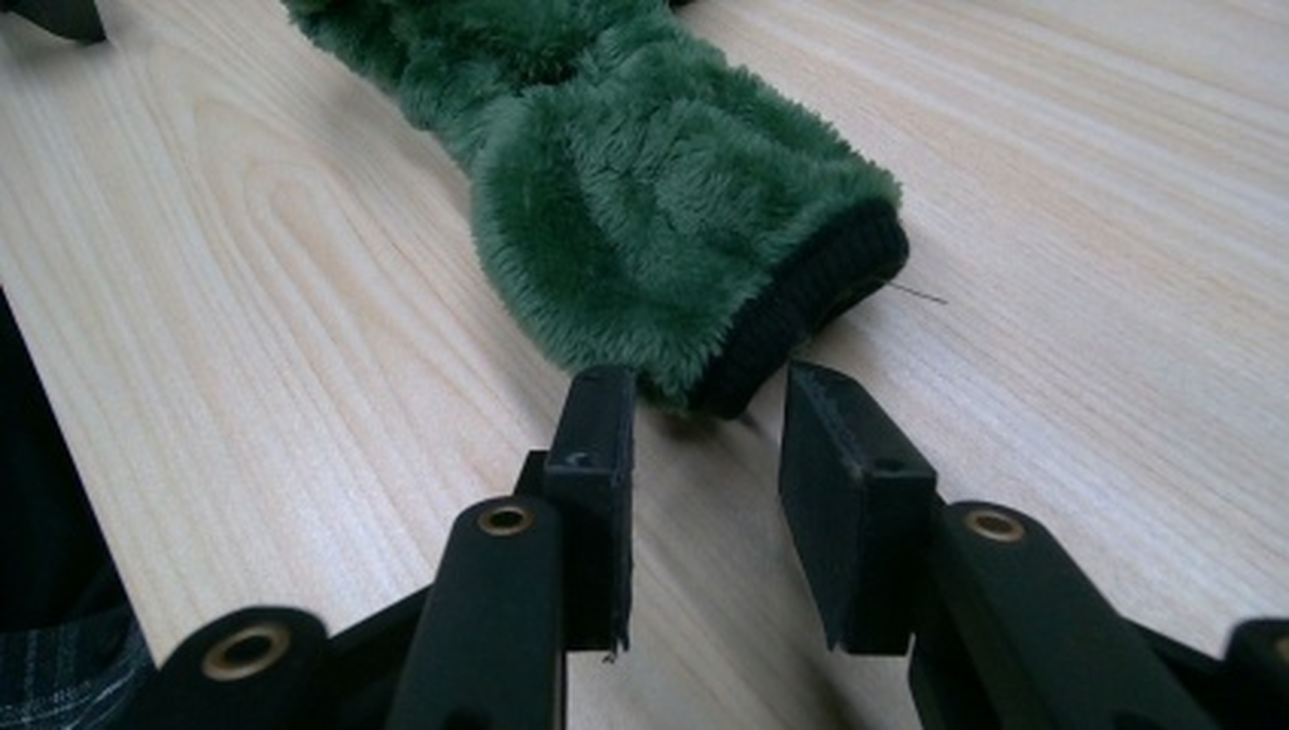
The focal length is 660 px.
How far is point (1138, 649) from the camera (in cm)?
5.0
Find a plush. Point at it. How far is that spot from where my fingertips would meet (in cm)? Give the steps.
Where the fingertips would meet: at (695, 403), depth ~ 11.2 cm
Plush: at (685, 220), depth ~ 11.6 cm
Forward = object depth - fingertip depth = 11.6 - 11.2 = 0.4 cm
Right of the fingertips ~ -0.1 cm
Down from the fingertips ~ -3.2 cm
Straight-line distance = sqrt(forward**2 + right**2 + down**2) = sqrt(0.4**2 + (-0.1)**2 + (-3.2)**2) = 3.2 cm
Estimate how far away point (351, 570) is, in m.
0.123
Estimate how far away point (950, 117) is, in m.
0.143
